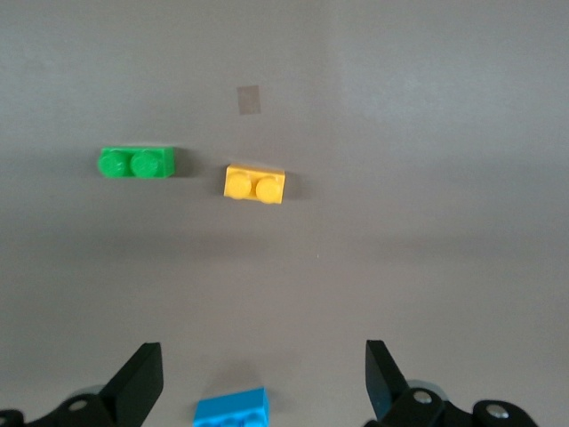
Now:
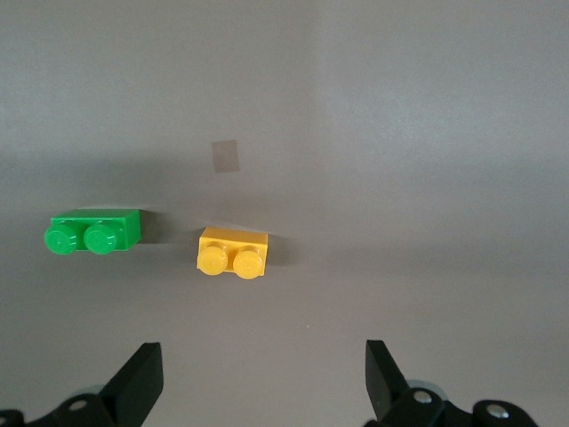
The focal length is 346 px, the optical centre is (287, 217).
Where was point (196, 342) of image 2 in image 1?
[220, 267]
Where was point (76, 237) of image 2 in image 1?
[123, 163]
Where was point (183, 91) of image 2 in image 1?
[213, 40]
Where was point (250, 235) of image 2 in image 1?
[269, 170]
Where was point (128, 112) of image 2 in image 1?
[165, 59]
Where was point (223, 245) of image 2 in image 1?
[247, 174]
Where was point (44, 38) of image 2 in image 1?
out of view
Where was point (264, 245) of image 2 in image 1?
[282, 176]
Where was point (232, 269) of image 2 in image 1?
[254, 195]
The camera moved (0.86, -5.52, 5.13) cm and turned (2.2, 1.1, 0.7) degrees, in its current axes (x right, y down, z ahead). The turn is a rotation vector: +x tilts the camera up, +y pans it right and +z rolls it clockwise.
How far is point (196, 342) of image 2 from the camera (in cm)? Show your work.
Same point in image 1: (220, 267)
Lens distortion: small
Without the rotation = (220, 267) rotated by (-2.2, -1.1, -0.7) degrees = (213, 282)
Disparity in y = 282 − 342 = -60 px
Pixels from centre = 282 − 217 = 65 px
Depth = (focal length × move down − pixels from centre × move ahead) / disparity = (346 × (-5.52) − 65 × 5.13) / (-60) = (-1909.92 − 333.45) / (-60) = -2243.37 / (-60) = 37.4 cm
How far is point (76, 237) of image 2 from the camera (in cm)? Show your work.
Same point in image 1: (123, 163)
Lens distortion: small
Without the rotation = (123, 163) rotated by (-2.2, -1.1, -0.7) degrees = (115, 178)
Disparity in y = 178 − 237 = -59 px
Pixels from centre = 178 − 217 = -39 px
Depth = (focal length × move down − pixels from centre × move ahead) / disparity = (346 × (-5.52) − (-39) × 5.13) / (-59) = (-1909.92 − (-200.07)) / (-59) = -1709.85 / (-59) = 29.0 cm
